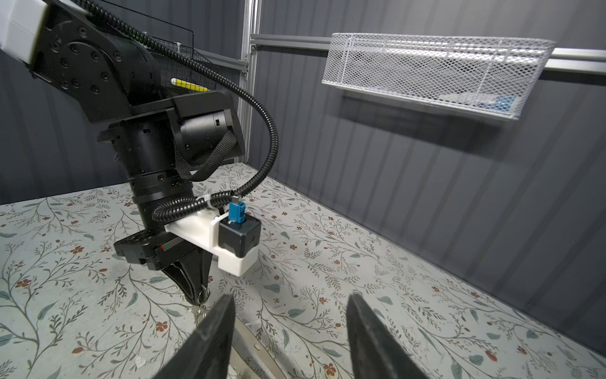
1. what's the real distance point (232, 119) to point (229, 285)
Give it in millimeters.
The real-world distance between point (232, 119) and point (229, 285) is approximately 299 millimeters.
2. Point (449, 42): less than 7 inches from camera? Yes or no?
no
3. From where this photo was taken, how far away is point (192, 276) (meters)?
The z-distance from the camera to point (192, 276) is 0.240 meters.
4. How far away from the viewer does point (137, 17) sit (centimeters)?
Point (137, 17) is at a depth of 57.2 centimeters.
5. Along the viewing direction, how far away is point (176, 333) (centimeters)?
From where the picture was taken, point (176, 333) is about 30.8 centimeters away.
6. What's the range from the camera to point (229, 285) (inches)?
The distance from the camera to point (229, 285) is 15.5 inches.
